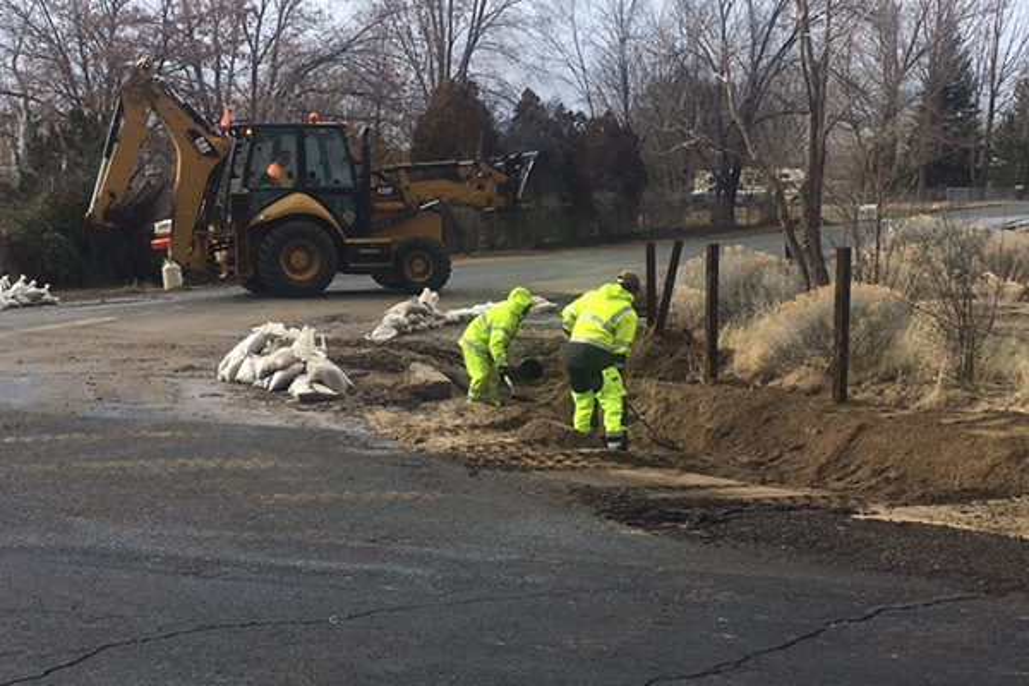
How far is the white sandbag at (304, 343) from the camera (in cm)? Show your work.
Endpoints: (305, 326), (305, 361)
Physical size: about 34.3 cm
Size in pixels = 361 - 326 = 35 px
Focal length: about 1120 px
Depth = focal length * physical size / size in pixels = 1120 * 34.3 / 35 = 1097.6 cm
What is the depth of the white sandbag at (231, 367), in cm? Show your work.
Endpoints: (240, 353), (226, 382)
Physical size: about 32.8 cm
Size in pixels = sqrt((240 - 226)^2 + (382 - 353)^2) = 32 px
Depth = focal length * physical size / size in pixels = 1120 * 32.8 / 32 = 1148.0 cm
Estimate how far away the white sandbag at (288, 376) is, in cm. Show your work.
Endpoints: (299, 362), (271, 392)
Physical size: about 38.8 cm
Size in pixels = sqrt((299 - 271)^2 + (392 - 362)^2) = 41 px
Depth = focal length * physical size / size in pixels = 1120 * 38.8 / 41 = 1059.9 cm
